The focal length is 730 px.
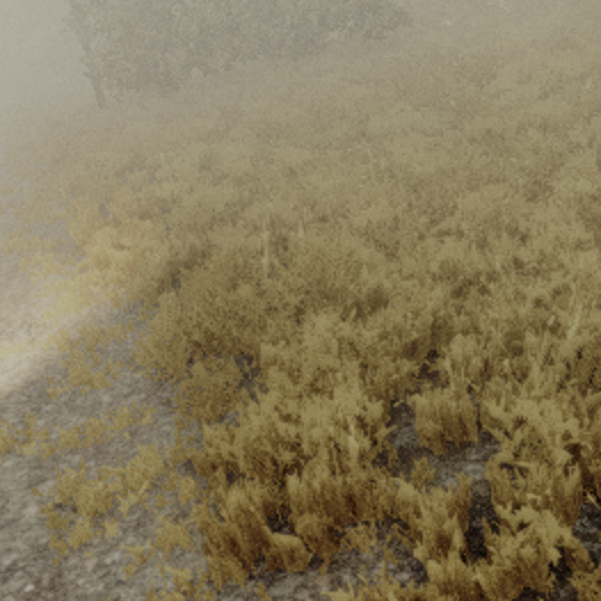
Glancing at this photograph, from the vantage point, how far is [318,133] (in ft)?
39.3

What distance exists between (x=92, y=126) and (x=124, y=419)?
57.2ft

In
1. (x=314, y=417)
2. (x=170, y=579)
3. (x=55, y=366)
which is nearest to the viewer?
(x=170, y=579)

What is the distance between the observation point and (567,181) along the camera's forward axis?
22.6 ft

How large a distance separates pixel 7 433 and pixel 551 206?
4.93 m

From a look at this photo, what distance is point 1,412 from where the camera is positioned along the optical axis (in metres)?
6.21

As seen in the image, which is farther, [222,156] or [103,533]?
[222,156]

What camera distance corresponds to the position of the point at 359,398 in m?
4.52

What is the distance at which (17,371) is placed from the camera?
696cm

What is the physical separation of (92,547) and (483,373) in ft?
9.10

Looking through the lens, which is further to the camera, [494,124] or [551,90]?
[551,90]

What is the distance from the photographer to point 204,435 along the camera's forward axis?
4803mm

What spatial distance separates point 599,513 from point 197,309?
127 inches

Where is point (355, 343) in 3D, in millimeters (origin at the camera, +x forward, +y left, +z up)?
(5213, -333, -278)

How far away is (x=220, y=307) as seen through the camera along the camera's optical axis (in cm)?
631

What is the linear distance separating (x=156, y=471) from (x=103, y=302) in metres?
3.67

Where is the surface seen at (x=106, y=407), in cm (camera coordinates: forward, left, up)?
(570, 156, -84)

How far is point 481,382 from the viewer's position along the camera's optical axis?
5.16m

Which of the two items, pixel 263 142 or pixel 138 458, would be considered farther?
pixel 263 142

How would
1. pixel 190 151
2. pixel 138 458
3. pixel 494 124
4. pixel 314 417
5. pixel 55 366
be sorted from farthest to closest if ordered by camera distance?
1. pixel 190 151
2. pixel 494 124
3. pixel 55 366
4. pixel 138 458
5. pixel 314 417

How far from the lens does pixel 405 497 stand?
402cm

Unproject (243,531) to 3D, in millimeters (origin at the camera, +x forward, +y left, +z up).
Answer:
(3986, 332, -1200)

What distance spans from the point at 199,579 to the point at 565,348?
8.30 feet
